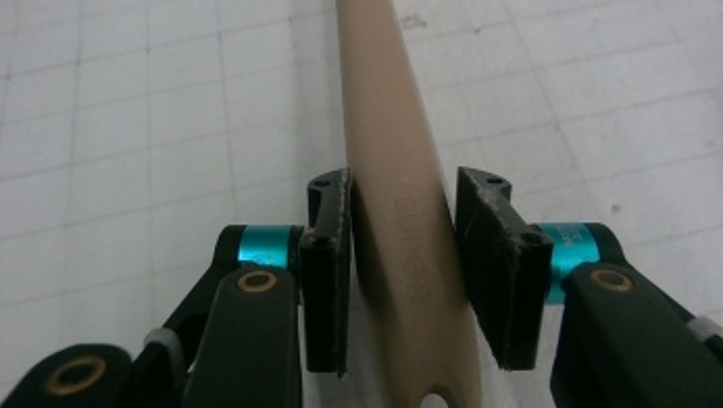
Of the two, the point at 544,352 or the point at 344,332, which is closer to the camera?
the point at 344,332

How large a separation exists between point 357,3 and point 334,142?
0.043 m

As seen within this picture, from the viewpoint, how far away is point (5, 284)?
12.2cm

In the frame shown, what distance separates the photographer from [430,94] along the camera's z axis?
136 millimetres

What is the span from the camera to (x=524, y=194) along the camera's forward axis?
122 millimetres

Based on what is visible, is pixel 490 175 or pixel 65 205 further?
pixel 65 205

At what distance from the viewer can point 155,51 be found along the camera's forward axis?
149 mm

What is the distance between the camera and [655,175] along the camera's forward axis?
122mm

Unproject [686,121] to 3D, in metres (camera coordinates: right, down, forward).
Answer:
(0.092, -0.023, 0.128)

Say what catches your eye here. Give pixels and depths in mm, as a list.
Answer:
- handle (382, 98): 106 mm

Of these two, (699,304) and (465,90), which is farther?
(465,90)

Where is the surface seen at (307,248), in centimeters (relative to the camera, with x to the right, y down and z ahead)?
(-0.8, 0.7, 7.0)

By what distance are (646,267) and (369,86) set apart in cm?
8.2

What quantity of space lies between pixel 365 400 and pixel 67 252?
90 millimetres

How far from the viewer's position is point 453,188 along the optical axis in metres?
0.123

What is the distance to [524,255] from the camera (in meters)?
0.069

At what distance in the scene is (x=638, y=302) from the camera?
0.206 ft

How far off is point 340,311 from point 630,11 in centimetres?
13.9
